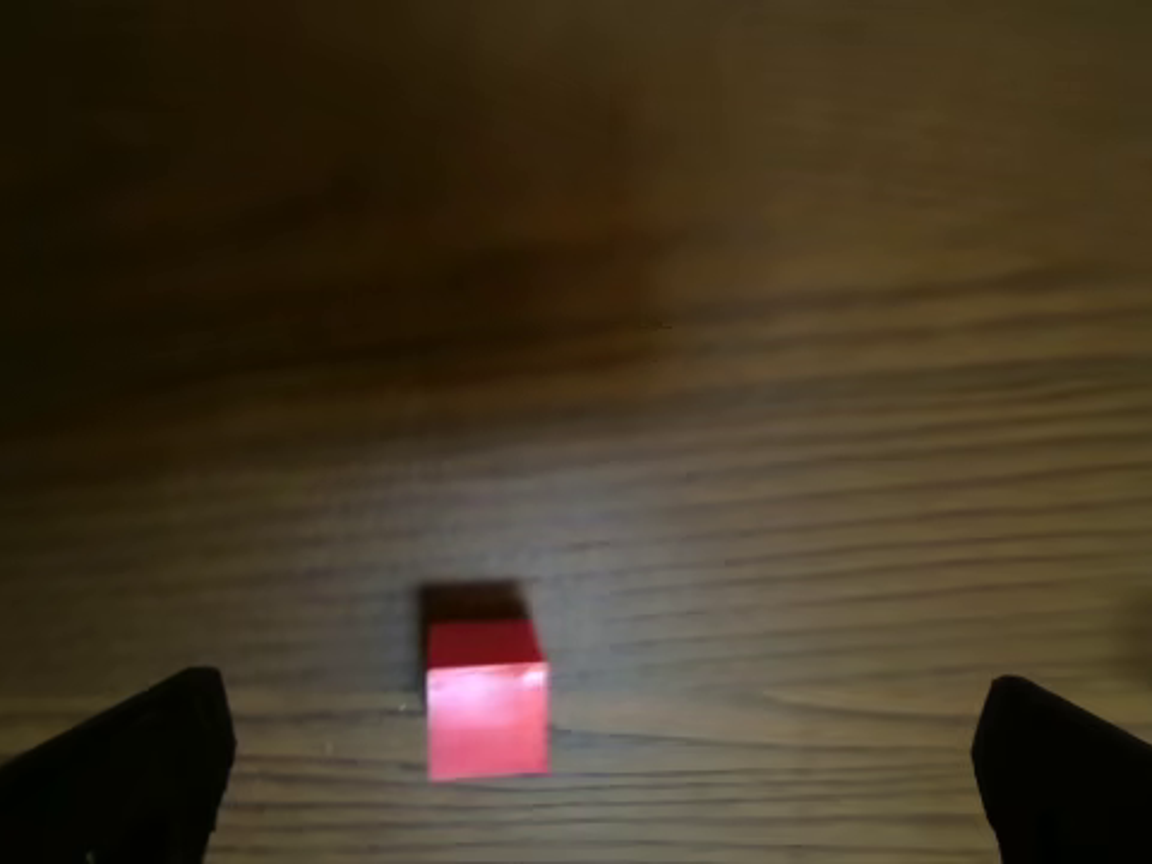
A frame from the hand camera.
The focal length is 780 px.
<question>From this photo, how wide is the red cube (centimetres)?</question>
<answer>about 2.6cm</answer>
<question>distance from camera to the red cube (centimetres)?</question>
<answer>about 17.6cm</answer>
